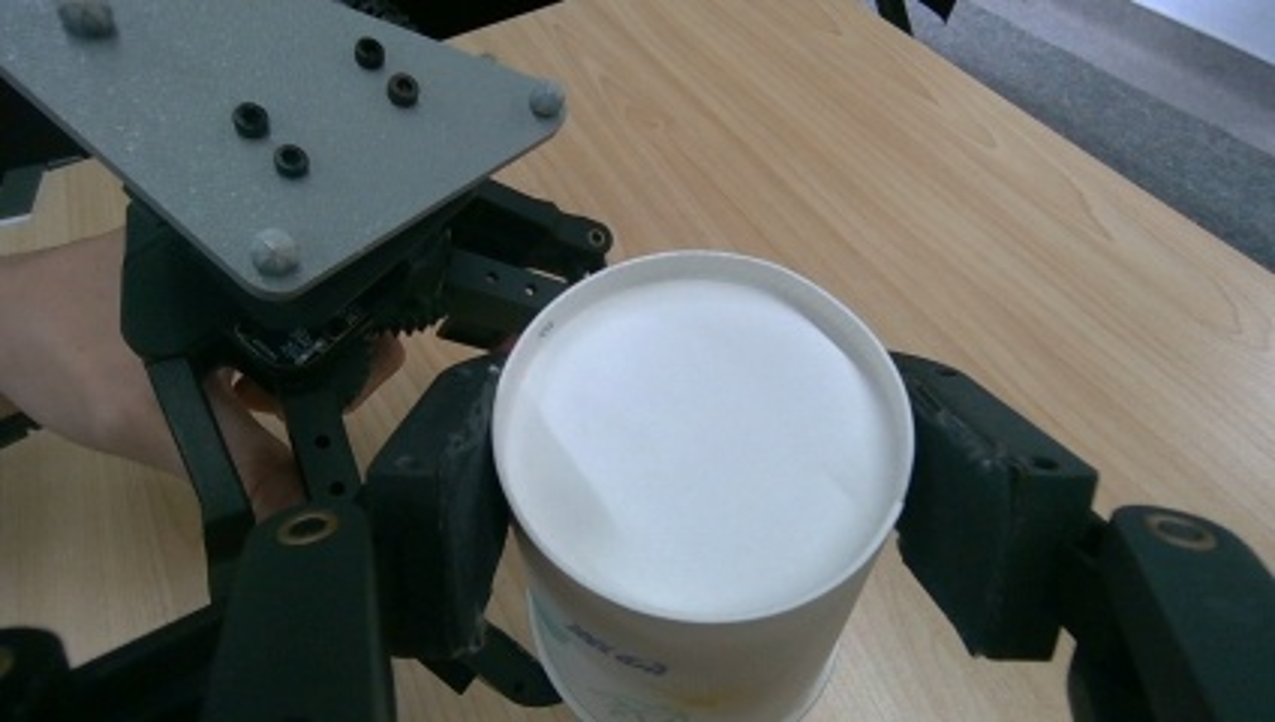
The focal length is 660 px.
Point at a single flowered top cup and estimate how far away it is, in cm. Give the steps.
Location: (705, 452)
Opposite edges: (503, 485), (906, 485)
Apparent span = 906 - 503 = 403 px
Real span ≈ 4.6 cm
Depth = focal length * real span / apparent span = 660 * 4.6 / 403 = 7.5 cm
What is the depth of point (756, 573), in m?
0.071
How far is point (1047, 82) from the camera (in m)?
1.372
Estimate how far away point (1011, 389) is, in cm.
29.5
